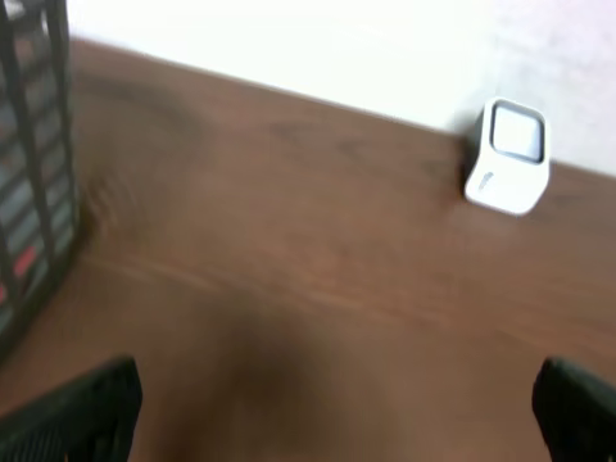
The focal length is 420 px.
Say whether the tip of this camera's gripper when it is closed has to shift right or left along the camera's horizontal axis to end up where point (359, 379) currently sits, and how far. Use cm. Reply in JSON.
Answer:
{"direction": "right", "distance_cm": 3.5}

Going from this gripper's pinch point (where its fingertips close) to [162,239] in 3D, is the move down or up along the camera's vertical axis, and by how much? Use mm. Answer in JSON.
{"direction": "up", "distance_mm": 27}

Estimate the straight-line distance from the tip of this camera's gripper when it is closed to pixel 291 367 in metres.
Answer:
0.230

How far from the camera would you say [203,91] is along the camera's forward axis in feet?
1.776

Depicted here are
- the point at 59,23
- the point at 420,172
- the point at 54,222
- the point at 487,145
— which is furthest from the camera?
the point at 420,172

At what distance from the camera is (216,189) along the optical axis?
0.424 m

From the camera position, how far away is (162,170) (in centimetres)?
42.7

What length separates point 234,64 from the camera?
0.578 meters

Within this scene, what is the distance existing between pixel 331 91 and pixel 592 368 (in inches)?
17.96

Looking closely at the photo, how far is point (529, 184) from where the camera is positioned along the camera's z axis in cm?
46.6

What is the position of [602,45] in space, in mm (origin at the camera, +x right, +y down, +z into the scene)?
(376, -237, 504)

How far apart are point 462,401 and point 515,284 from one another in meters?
0.159

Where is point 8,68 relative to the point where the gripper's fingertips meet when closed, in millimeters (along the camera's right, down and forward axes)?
(-133, -103, 90)

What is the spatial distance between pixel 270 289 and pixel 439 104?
0.392m

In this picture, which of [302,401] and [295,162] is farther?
[295,162]

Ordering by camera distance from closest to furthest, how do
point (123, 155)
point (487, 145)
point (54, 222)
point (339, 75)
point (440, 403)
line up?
point (54, 222), point (440, 403), point (123, 155), point (487, 145), point (339, 75)

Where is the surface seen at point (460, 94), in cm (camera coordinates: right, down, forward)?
(21.3, -19.2, 57.1)

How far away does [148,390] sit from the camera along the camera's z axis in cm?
28.3

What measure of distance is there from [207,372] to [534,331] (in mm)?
301

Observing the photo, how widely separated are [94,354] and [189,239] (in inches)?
4.75

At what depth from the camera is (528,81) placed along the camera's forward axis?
54.7 cm

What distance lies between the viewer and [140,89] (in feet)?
1.690

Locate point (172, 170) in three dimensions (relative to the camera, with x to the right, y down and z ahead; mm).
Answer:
(-136, -62, 430)

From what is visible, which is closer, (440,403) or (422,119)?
(440,403)

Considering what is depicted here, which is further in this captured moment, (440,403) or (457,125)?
(457,125)

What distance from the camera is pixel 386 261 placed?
408 millimetres

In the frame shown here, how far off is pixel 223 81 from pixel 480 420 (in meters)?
0.498
